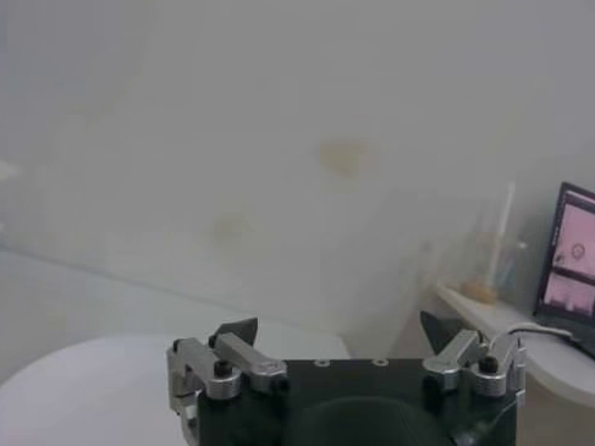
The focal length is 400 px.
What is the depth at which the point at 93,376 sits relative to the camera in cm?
42.6

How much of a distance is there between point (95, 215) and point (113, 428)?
1.323ft

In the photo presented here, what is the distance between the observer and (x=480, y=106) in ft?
2.295

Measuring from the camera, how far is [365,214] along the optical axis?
722mm

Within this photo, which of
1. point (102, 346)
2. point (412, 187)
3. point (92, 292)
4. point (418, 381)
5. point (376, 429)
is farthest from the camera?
point (412, 187)

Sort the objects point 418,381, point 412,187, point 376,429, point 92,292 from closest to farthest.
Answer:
1. point 376,429
2. point 418,381
3. point 92,292
4. point 412,187

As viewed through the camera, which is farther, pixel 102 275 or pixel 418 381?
pixel 102 275

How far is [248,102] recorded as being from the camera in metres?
0.667

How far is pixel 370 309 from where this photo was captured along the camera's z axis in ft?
2.499

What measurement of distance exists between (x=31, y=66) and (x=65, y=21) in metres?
0.088

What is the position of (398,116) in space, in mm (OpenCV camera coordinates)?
(177, -184, 691)

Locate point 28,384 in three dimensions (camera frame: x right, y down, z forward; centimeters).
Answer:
(-24.5, 14.7, 37.8)

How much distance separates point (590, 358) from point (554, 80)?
485 mm

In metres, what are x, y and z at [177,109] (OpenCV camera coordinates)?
(-0.191, -0.183, 0.663)

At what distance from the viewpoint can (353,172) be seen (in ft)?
2.311

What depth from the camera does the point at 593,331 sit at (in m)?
0.652

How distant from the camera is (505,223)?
69.4 centimetres

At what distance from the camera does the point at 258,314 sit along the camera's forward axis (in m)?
0.739

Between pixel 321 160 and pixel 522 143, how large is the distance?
0.377 m

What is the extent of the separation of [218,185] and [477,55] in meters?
0.499

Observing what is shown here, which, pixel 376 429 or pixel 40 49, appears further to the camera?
pixel 40 49

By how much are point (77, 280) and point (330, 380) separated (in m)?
0.616
